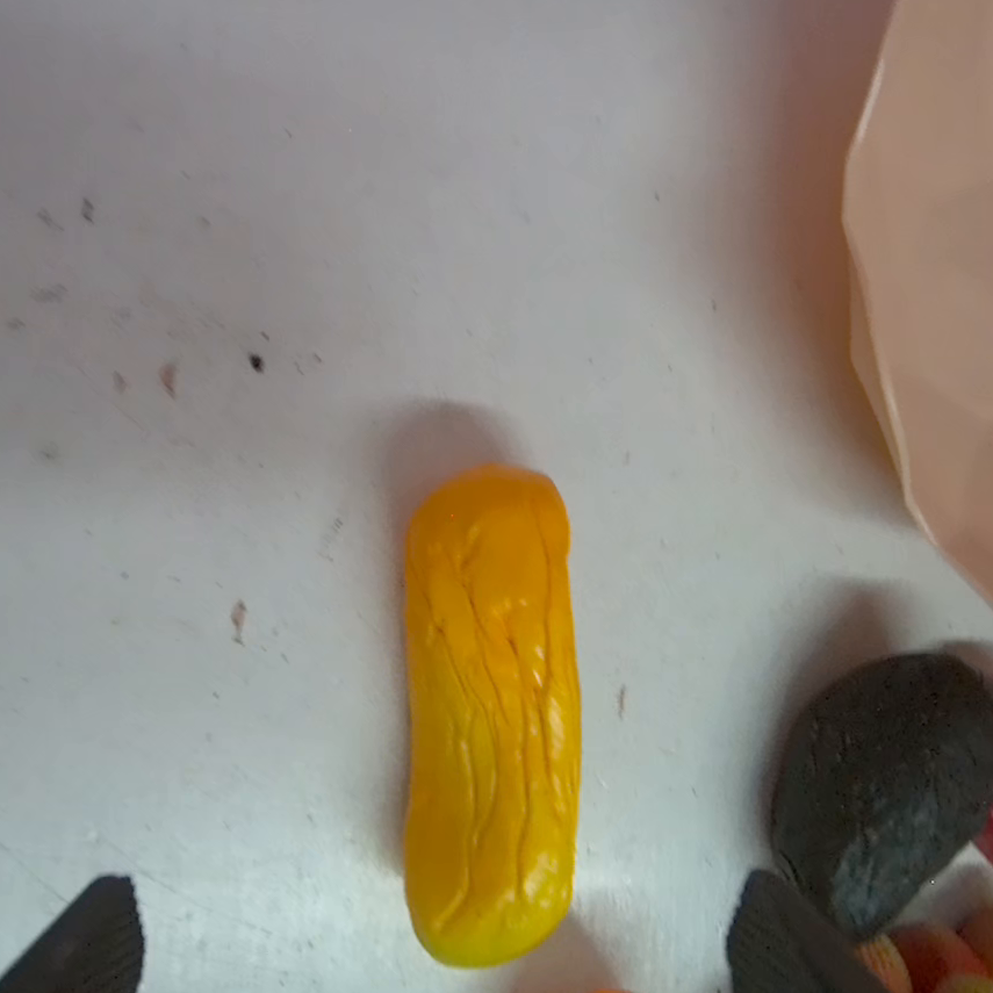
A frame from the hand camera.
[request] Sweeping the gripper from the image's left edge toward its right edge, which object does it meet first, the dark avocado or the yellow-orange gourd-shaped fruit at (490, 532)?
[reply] the yellow-orange gourd-shaped fruit
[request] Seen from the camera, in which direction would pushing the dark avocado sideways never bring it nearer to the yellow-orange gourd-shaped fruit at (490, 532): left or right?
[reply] right
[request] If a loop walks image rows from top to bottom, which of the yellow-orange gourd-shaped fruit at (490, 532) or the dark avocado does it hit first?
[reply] the yellow-orange gourd-shaped fruit
